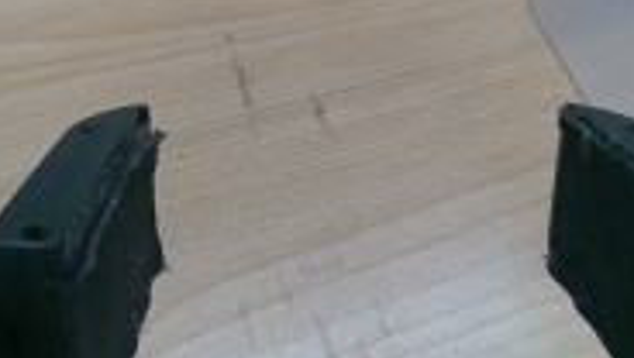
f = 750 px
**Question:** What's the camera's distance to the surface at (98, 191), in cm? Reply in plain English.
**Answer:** The distance between the lens and the surface at (98, 191) is 8.0 cm.

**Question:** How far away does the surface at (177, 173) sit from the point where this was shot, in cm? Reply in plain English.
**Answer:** The estimated depth of the surface at (177, 173) from the camera is 22.8 cm.

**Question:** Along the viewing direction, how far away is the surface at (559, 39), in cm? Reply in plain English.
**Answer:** The estimated depth of the surface at (559, 39) from the camera is 24.2 cm.

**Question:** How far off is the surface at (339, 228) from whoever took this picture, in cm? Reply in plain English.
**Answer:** The camera's distance to the surface at (339, 228) comes out to 22.0 cm.

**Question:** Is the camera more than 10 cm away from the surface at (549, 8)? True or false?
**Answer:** True

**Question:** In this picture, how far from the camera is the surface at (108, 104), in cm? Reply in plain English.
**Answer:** The surface at (108, 104) appears at a camera distance of 23.9 cm.

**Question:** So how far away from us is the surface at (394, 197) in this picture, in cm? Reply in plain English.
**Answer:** The depth of the surface at (394, 197) is 22.4 cm.

